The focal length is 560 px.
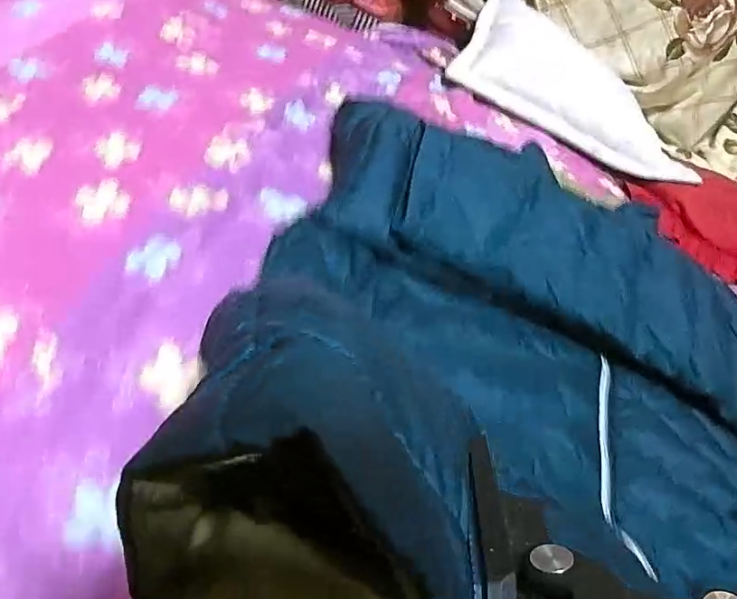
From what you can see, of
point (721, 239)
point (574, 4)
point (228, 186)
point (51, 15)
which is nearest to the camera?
point (228, 186)

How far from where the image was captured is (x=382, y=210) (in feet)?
1.200

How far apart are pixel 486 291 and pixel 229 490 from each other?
0.312m

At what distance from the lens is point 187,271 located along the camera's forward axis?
0.346 m

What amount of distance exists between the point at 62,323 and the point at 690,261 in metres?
0.518

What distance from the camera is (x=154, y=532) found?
63 mm

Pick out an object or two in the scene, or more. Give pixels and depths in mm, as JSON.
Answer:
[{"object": "white pillow", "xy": [560, 92], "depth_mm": 767}, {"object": "red cloth", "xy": [713, 235], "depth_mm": 714}, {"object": "dark teal quilted jacket", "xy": [534, 345], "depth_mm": 383}]

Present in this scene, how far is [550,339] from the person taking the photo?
0.388 metres

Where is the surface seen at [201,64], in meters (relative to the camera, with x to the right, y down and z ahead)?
(-0.182, -0.246, 0.534)

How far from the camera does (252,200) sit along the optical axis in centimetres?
41.7

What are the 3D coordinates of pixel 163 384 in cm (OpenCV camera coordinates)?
(-11.2, 4.4, 28.6)

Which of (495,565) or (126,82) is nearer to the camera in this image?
(495,565)

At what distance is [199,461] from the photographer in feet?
0.206

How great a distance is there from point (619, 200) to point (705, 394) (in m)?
0.431

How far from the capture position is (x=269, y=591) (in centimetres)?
6.2

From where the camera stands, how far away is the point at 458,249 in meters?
0.345

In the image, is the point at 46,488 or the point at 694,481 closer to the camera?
the point at 46,488

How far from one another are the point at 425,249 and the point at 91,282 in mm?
210
